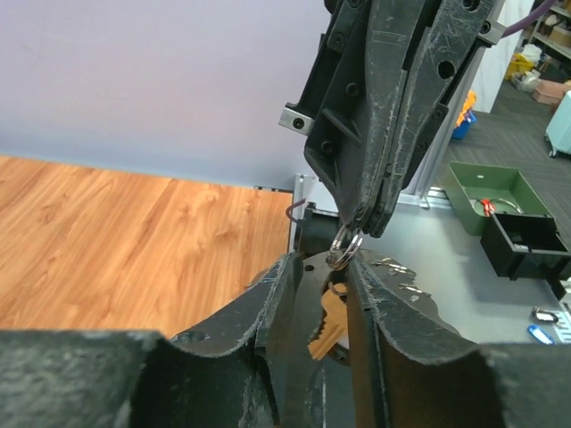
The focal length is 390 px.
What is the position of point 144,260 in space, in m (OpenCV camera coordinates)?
(-0.228, 0.077, 0.655)

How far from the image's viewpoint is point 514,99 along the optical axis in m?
4.226

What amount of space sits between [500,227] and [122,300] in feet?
2.180

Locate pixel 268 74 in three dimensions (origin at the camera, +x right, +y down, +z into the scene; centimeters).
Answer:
(-3.1, -27.4, 76.5)

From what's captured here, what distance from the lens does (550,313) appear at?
0.633m

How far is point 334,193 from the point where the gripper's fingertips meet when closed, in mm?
37

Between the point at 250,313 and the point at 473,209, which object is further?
the point at 473,209

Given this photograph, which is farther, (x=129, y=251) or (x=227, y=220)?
(x=227, y=220)

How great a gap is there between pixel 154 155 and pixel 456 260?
2.248 ft

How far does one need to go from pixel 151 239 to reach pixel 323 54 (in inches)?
22.79

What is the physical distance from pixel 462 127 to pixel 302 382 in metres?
3.133

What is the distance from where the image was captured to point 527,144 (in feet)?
10.793

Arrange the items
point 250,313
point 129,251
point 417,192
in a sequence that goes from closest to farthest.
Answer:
point 250,313 → point 129,251 → point 417,192

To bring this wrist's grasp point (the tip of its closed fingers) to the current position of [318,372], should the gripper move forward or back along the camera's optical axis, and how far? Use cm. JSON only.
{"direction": "forward", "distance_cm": 37.2}

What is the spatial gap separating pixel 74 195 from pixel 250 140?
357 millimetres

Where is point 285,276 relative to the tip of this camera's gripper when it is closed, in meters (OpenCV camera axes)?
(-0.013, 0.001, -0.029)

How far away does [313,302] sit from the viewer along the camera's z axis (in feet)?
2.000

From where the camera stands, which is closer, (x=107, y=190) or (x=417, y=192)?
(x=107, y=190)

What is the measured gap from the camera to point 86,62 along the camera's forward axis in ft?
2.565

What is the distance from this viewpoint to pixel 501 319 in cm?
62.1

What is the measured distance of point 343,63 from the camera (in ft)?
0.575

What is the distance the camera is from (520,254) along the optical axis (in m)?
0.655

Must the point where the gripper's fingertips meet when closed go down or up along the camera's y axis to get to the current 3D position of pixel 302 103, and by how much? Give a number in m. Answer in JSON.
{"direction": "up", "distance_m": 0.076}

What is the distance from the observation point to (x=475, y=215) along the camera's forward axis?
2.508 ft

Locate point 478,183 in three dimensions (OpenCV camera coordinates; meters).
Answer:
(0.484, -0.077, 0.924)

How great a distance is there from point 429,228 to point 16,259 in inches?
29.24

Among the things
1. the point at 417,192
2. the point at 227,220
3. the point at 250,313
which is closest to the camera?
the point at 250,313
